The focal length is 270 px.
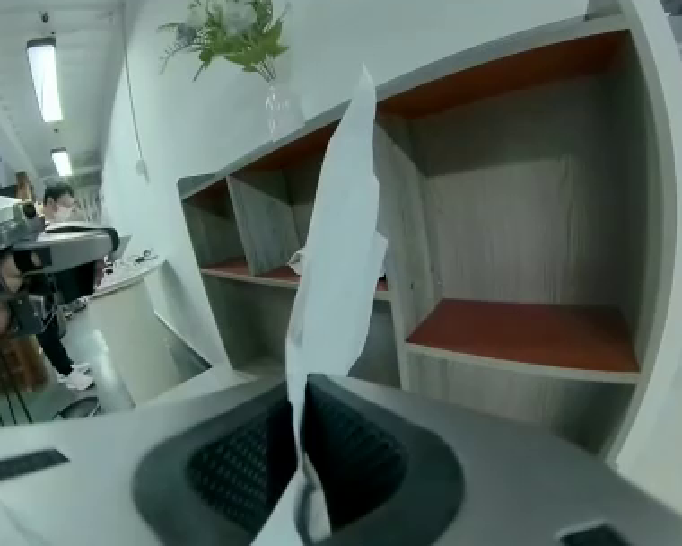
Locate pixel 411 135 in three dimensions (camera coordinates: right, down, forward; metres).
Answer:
(0.101, -0.184, 0.339)

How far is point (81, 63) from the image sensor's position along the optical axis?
1281 mm

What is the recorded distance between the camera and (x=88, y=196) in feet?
10.049

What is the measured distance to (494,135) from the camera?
0.961 ft

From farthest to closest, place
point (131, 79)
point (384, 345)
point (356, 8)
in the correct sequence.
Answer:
point (131, 79)
point (384, 345)
point (356, 8)

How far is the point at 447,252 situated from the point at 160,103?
126.9 centimetres

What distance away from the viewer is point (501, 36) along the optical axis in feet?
0.767

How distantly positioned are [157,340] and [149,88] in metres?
1.275

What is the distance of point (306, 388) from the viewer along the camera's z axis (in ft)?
0.349

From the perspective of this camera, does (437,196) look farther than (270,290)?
No

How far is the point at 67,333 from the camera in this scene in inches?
93.29

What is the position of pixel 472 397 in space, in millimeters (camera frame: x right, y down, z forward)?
(230, 218, 444)

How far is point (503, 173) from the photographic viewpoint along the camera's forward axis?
0.305m

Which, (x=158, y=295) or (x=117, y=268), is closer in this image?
(x=117, y=268)

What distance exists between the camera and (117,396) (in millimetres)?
1367

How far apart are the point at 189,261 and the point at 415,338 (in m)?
1.164

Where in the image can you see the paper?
(338, 243)

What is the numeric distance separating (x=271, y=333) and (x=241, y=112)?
0.639 metres
